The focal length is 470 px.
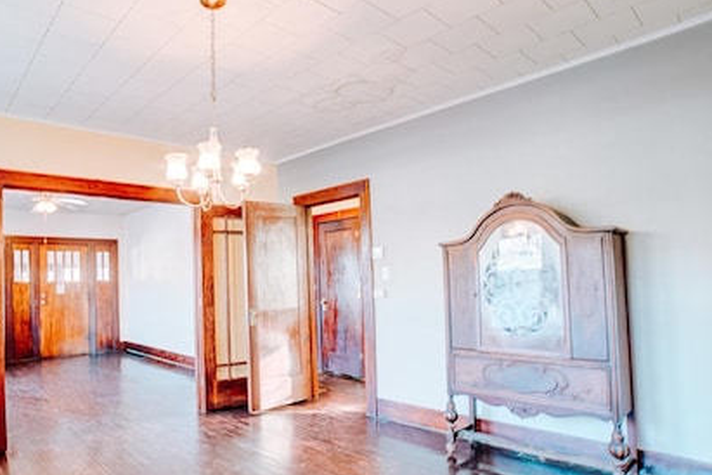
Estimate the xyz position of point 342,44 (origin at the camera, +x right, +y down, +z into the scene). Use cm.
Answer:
(-12, -129, 323)

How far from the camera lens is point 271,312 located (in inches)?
206

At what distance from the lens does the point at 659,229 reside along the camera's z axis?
11.6ft

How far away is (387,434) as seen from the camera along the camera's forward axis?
442 centimetres

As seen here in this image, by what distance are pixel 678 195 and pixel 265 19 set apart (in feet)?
9.50

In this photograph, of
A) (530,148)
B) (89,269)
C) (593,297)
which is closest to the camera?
(593,297)

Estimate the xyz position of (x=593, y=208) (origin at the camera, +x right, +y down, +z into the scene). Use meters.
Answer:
(1.69, -0.20, 3.80)

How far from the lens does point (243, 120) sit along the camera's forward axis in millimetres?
4468

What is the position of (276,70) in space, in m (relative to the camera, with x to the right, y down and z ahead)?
(-0.61, -1.24, 3.49)

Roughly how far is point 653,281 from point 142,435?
14.2 ft

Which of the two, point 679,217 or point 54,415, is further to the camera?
point 54,415

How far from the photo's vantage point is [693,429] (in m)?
3.36

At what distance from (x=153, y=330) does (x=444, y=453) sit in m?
6.19

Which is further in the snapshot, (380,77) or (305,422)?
(305,422)

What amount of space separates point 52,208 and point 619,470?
24.0 feet

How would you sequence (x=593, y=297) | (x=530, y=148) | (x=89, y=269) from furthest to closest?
(x=89, y=269) → (x=530, y=148) → (x=593, y=297)

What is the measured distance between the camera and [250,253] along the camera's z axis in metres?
5.14

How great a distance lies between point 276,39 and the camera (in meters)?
3.05

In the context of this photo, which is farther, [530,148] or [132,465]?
[530,148]

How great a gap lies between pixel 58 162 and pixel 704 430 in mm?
5381

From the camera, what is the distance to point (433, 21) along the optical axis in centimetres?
307

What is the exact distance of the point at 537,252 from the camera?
3.63 metres

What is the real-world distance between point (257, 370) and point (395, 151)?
2745 millimetres
